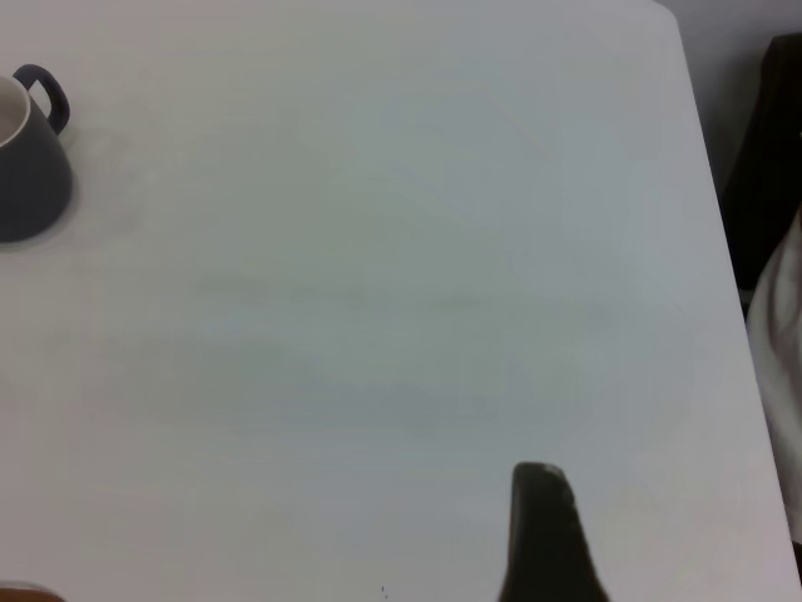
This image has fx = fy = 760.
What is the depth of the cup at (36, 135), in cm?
54.1
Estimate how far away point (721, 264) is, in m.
0.541
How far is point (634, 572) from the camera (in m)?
0.440
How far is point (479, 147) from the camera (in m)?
0.584
